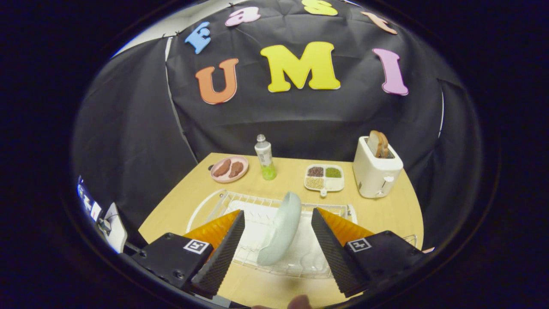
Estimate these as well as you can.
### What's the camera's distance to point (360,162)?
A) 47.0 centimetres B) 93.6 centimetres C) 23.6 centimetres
A

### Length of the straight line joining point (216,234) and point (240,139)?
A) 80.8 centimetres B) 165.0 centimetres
A

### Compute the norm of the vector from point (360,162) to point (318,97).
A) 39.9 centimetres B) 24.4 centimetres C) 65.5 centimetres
A

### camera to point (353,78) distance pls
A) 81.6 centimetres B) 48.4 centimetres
B

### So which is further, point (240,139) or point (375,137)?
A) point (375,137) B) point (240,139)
B

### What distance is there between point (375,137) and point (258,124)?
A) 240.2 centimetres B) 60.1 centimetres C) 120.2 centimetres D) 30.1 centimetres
B

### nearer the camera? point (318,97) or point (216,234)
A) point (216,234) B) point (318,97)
A

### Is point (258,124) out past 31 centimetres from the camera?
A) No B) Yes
B

